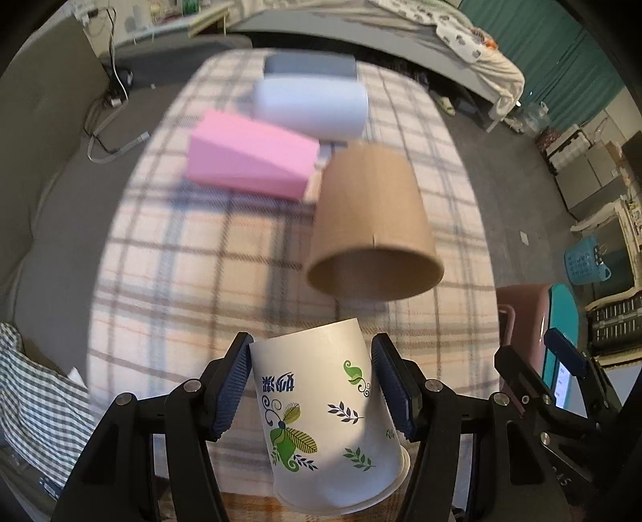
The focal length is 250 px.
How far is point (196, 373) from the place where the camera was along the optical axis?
0.507 feet

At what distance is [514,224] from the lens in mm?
986

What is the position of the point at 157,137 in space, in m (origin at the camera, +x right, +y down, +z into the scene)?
(-0.176, -0.157, 0.208)

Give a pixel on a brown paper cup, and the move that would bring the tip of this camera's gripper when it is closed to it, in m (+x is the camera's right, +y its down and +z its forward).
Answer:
(373, 225), offset (0.031, -0.059, -0.014)

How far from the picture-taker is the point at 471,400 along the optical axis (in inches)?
2.58

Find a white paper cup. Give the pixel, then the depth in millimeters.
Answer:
[321, 418], 78 millimeters

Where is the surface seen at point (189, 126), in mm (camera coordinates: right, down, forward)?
(-139, -169, 219)

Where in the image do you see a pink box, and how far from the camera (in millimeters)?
(253, 155), 156 millimeters

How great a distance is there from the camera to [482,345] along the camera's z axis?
196 mm

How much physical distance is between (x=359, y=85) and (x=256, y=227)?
16.5cm

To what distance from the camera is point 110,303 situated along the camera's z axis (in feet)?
0.51

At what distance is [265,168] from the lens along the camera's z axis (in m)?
0.16

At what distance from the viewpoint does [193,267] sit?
0.18 metres

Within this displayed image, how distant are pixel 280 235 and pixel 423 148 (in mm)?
222

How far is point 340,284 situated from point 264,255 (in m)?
0.06

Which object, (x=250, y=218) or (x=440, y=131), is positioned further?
(x=440, y=131)

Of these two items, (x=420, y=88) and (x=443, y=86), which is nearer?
(x=420, y=88)

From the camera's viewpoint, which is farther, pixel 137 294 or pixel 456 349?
pixel 456 349

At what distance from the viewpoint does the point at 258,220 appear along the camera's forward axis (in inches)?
7.76

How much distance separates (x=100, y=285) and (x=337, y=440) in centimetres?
21.6
